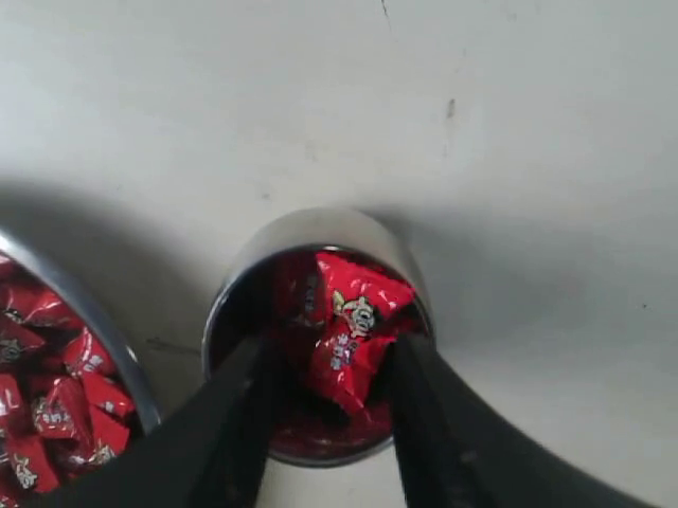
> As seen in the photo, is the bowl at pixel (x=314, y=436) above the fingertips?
No.
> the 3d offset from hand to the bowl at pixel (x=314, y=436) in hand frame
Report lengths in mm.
Estimate: 6mm to the left, 44mm down and 28mm forward.
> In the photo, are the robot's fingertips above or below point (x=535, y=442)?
In the photo, the robot's fingertips are above point (x=535, y=442).
